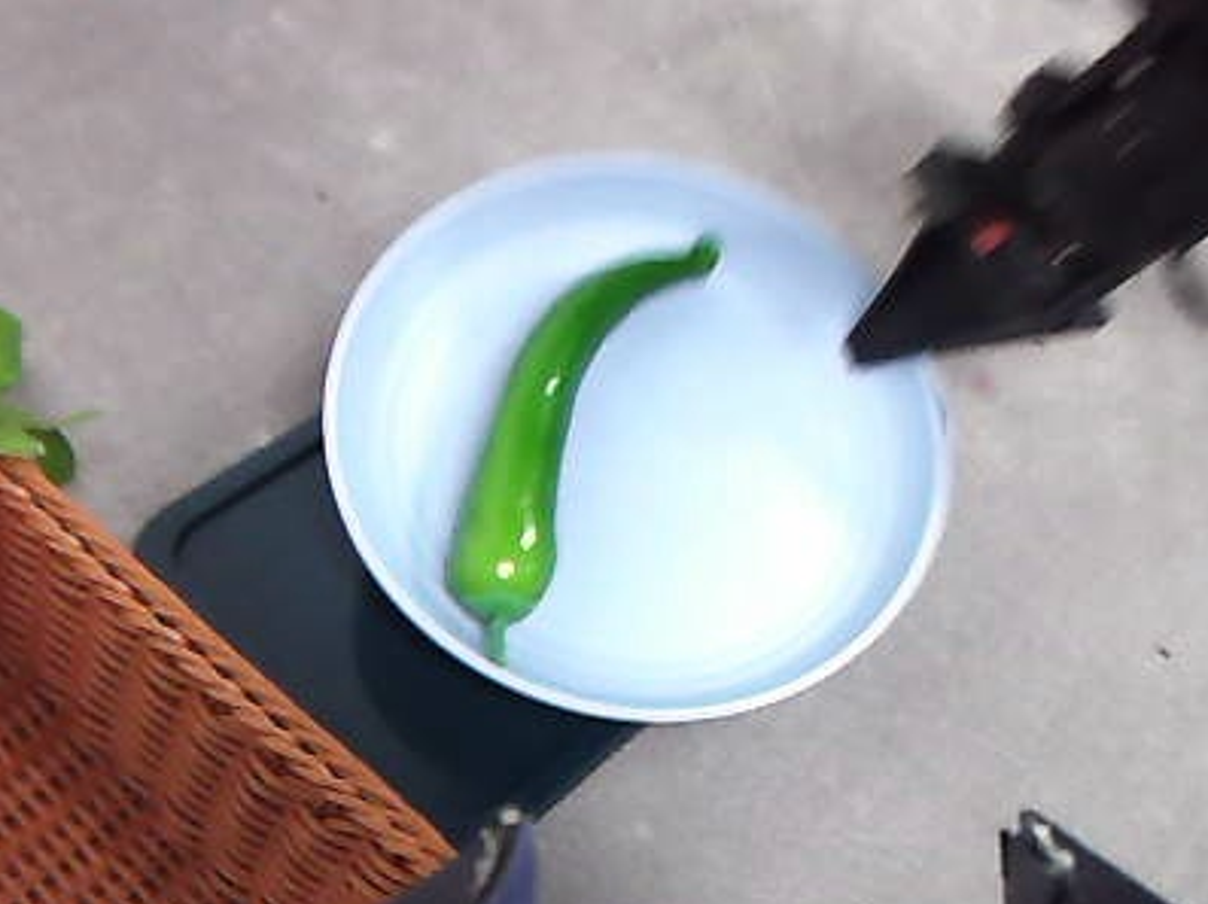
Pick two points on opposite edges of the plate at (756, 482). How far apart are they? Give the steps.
Actual size ≈ 20.2 cm
Edge pixels: (327, 438), (944, 438)
Size in pixels = 944 - 327 = 617 px
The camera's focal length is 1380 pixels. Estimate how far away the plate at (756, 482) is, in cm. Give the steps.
Distance from the camera = focal length × actual size / size in pixels = 1380 × 20.2 / 617 = 45.2 cm
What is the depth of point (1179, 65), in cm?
36.6
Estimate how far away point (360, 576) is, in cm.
45.8
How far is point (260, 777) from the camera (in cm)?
36.7
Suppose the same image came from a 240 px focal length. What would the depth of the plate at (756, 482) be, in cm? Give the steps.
Distance from the camera = focal length × actual size / size in pixels = 240 × 20.2 / 617 = 7.9 cm
